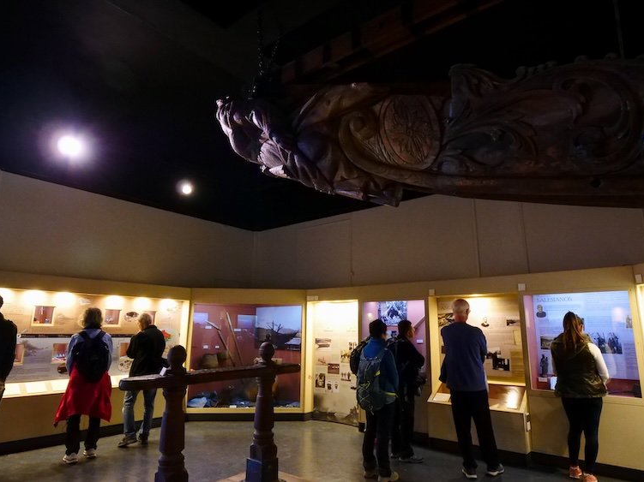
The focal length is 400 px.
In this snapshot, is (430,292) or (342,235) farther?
(342,235)

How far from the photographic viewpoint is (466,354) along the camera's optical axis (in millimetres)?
4137

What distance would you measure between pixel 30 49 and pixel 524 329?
228 inches

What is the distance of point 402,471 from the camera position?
4.26m

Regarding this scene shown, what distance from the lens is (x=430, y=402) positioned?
515cm

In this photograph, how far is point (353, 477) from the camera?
408 cm

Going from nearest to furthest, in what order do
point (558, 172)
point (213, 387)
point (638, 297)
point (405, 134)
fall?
point (558, 172)
point (405, 134)
point (638, 297)
point (213, 387)

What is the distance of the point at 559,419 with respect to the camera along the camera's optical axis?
431cm

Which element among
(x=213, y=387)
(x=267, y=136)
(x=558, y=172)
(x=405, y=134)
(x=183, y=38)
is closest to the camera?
(x=558, y=172)

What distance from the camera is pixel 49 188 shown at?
19.1 feet

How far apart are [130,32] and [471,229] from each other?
192 inches

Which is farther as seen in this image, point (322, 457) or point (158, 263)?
point (158, 263)

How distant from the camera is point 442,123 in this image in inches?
27.4

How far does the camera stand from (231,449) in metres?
4.97

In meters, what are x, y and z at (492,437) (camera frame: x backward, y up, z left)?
(-4.10, -2.01, -1.75)

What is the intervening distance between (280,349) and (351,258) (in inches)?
78.6

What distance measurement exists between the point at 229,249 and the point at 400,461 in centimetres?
513

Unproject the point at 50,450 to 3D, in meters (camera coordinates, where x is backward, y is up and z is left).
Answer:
(-4.90, -2.51, 3.25)

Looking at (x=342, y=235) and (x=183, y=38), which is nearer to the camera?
(x=183, y=38)

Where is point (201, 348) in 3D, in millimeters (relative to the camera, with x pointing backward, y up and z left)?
(-6718, -1784, 1976)

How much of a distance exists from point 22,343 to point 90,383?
1.31 metres

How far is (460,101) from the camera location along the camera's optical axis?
2.23 ft

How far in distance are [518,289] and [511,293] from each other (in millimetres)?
222
